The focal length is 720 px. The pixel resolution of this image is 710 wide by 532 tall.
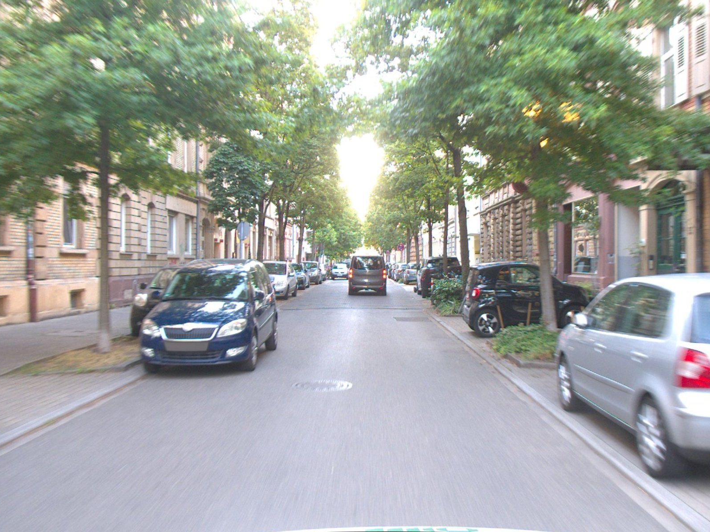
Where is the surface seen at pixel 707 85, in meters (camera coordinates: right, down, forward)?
(7.01, -3.43, 13.99)

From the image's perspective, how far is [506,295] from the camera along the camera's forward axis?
15247 millimetres

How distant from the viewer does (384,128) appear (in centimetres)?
1233

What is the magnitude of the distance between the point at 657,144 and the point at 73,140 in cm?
824

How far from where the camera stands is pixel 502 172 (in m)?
13.8

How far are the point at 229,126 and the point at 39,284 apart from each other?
8.76m

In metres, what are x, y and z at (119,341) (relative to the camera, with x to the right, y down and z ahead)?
(-4.72, 1.44, 14.59)

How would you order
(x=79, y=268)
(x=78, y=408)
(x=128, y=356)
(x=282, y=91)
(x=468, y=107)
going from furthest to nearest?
(x=79, y=268) > (x=282, y=91) > (x=128, y=356) > (x=468, y=107) > (x=78, y=408)

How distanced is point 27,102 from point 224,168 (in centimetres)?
1524

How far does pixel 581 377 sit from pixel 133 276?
65.5 ft

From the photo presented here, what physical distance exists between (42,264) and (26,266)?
654 millimetres

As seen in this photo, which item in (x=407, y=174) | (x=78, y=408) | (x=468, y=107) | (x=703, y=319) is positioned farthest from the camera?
(x=407, y=174)

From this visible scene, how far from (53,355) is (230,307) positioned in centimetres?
348

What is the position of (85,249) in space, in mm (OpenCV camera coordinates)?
(-7617, -434, 20592)

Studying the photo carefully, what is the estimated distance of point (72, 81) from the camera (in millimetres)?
8448

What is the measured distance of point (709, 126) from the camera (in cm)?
1139

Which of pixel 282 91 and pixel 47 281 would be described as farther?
pixel 47 281

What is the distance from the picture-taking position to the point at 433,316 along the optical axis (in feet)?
73.4

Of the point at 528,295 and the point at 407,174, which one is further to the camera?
the point at 407,174

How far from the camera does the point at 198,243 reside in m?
34.3

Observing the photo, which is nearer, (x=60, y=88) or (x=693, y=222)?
(x=60, y=88)

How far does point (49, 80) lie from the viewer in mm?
9268

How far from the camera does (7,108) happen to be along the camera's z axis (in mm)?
8588
